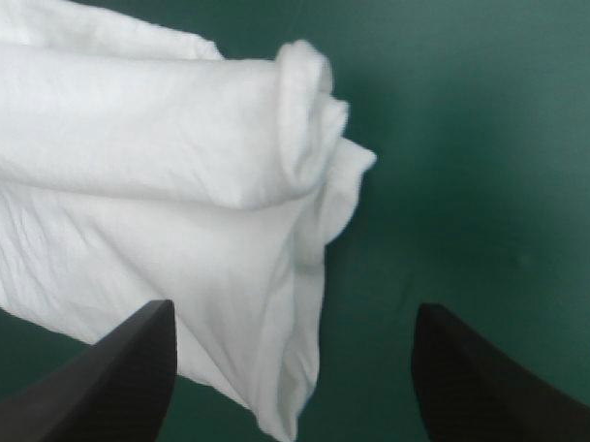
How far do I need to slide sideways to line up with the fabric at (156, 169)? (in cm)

4.3 centimeters to the left

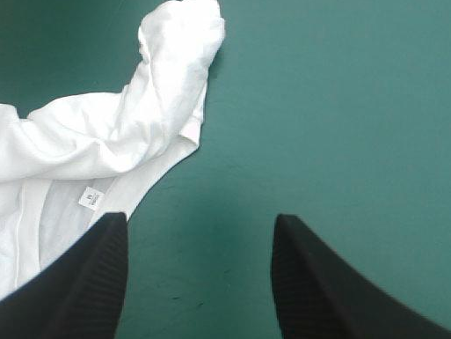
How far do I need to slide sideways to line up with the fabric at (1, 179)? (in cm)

15.6 centimeters to the left

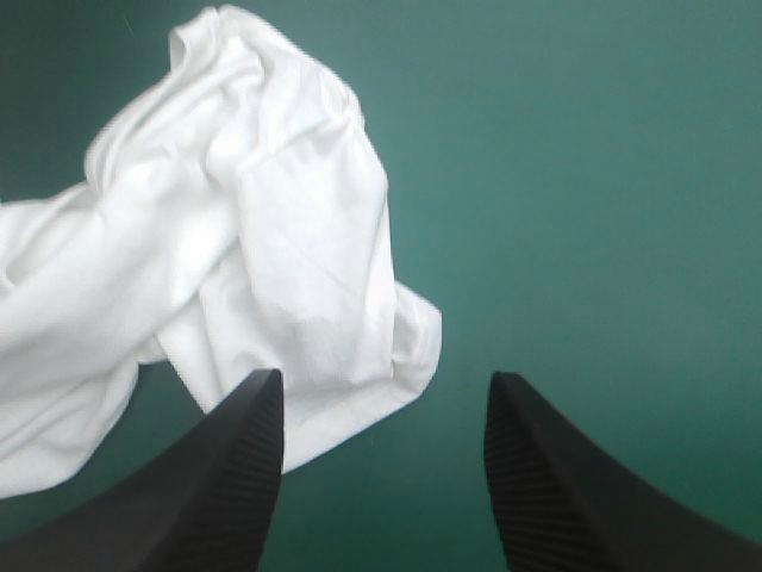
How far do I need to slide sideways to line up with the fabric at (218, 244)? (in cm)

8.5 centimeters to the left

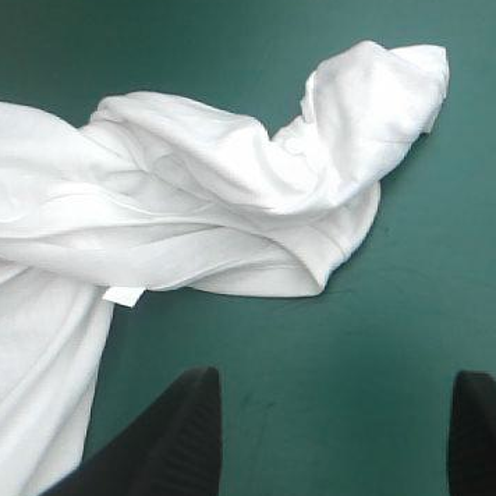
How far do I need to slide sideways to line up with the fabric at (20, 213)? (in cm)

16.4 centimeters to the left

